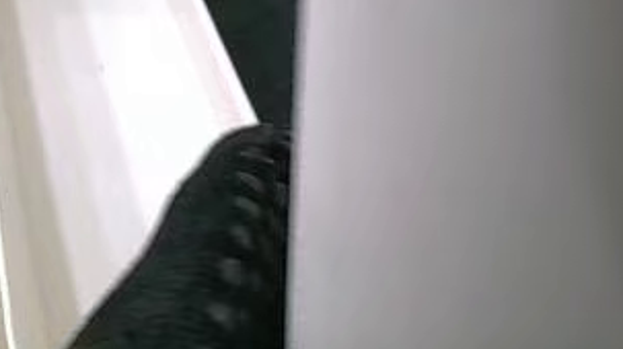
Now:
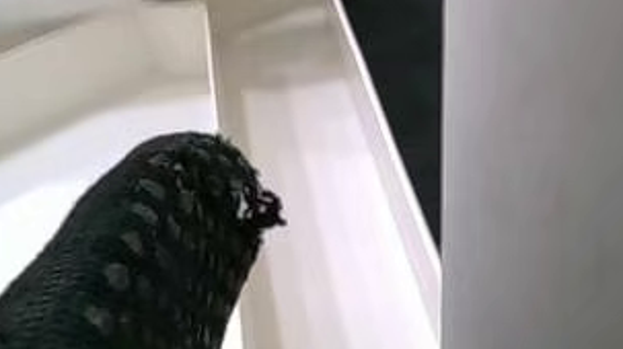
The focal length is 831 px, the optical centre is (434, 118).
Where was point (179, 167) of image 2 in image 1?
on the gripper
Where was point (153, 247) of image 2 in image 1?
on the gripper
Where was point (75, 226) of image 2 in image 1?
on the gripper
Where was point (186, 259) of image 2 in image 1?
on the gripper
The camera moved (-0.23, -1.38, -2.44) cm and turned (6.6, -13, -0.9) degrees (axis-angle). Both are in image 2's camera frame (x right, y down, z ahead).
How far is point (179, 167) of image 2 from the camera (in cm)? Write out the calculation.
Match in image 1: it moves with the camera, so can't triangulate
Estimated depth ≈ 8.4 cm
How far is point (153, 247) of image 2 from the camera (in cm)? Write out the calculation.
Match in image 1: it moves with the camera, so can't triangulate
Estimated depth ≈ 7.3 cm
